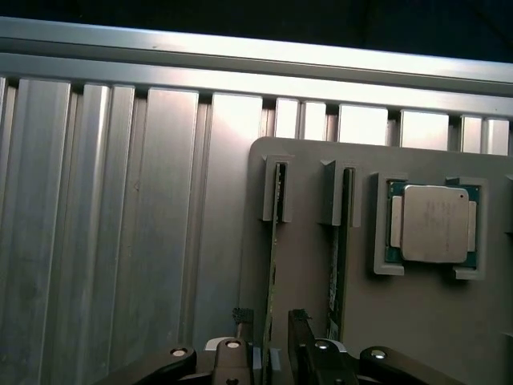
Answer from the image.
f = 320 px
(1) With the gripper opened to 16 millimeters, will the square silver processor chip fit between the fingers? (Y/N)
Solution: N
